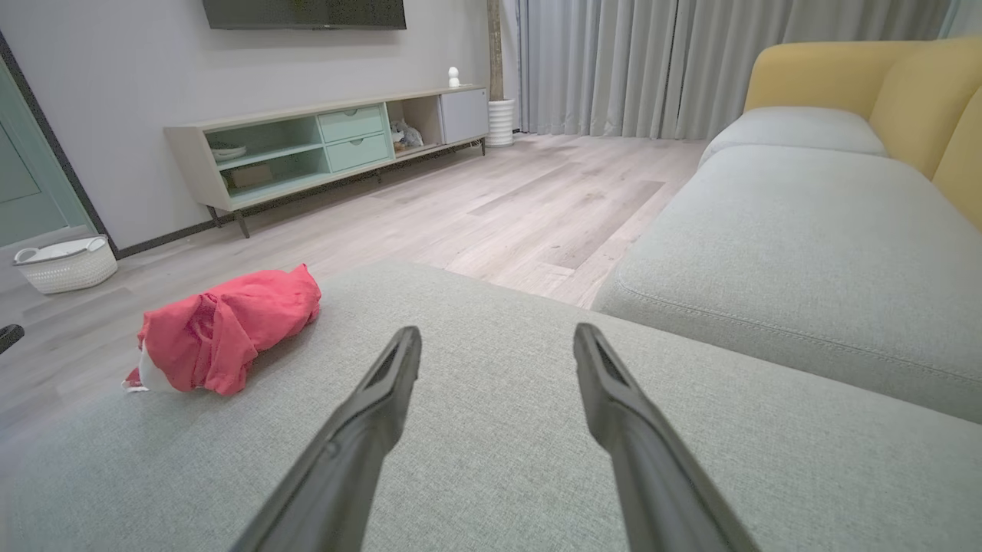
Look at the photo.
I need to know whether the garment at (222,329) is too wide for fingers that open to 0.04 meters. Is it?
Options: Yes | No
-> Yes
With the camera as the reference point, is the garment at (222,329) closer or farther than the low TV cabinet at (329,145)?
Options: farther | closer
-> closer
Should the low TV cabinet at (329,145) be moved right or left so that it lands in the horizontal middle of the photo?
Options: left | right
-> right
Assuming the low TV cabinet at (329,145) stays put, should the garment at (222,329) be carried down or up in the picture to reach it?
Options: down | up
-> up
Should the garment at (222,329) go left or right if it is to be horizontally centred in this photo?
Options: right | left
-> right
